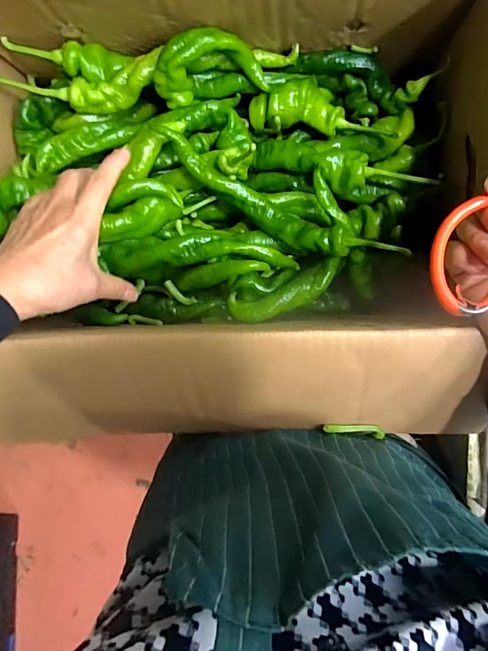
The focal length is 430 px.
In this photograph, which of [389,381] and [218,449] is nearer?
[389,381]

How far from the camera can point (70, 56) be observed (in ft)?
1.431

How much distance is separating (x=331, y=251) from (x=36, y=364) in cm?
26.0

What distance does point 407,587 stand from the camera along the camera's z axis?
0.775 feet

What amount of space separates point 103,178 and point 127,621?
30.4cm

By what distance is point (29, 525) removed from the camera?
131.9 centimetres

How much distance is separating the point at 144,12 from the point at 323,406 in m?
0.399

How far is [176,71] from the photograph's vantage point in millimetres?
406

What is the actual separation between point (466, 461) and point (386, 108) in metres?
0.388

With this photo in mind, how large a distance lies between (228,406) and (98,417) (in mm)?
123

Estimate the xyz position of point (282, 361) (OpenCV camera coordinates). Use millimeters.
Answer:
(30, 26, 322)

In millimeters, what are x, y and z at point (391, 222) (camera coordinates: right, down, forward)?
(156, -109, 427)

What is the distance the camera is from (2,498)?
1.319 m

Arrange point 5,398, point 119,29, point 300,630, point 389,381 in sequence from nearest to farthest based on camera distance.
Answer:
point 300,630 < point 389,381 < point 5,398 < point 119,29

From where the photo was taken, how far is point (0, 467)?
4.342ft

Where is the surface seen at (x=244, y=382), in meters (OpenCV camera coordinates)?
(0.002, 0.045, 0.348)

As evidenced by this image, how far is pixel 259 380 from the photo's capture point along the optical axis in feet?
1.129

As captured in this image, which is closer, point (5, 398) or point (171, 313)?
point (5, 398)

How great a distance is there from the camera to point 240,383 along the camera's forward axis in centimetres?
35.0

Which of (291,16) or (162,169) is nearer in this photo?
(291,16)

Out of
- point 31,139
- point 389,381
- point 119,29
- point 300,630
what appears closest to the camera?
point 300,630

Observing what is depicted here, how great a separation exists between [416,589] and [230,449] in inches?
7.39

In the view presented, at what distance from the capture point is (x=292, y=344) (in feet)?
1.014
